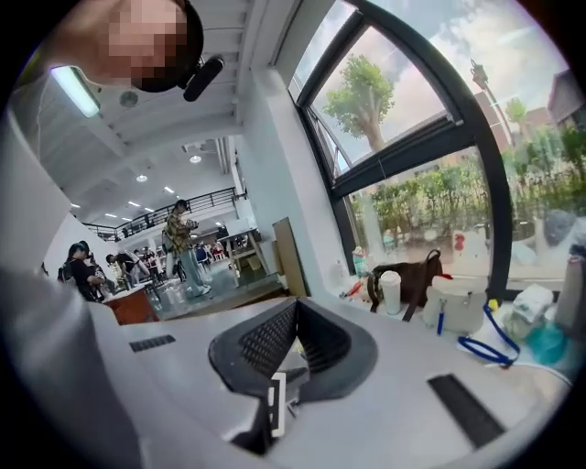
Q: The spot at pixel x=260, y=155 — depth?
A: 139.3 centimetres
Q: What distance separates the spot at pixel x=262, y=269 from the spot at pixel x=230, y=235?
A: 101.2 centimetres
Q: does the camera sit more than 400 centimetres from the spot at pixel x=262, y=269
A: No
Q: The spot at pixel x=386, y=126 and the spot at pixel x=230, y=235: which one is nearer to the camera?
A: The spot at pixel x=386, y=126
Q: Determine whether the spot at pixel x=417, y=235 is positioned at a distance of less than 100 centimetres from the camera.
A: Yes
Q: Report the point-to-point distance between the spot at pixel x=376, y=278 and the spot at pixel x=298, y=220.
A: 63.8 centimetres
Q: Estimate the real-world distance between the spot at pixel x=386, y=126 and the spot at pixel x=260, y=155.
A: 125.3 centimetres
